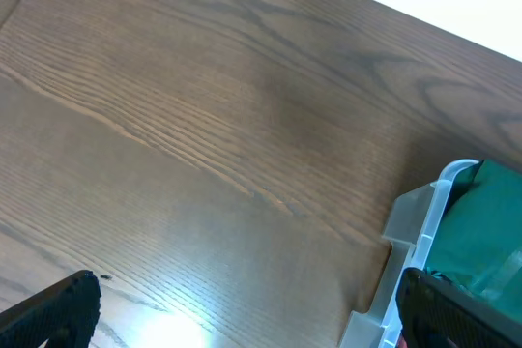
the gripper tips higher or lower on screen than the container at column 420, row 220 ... Lower
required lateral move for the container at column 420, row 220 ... Right
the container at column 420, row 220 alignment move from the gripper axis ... Right 17.7cm, then down 10.3cm
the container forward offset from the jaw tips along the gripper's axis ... 18.5cm
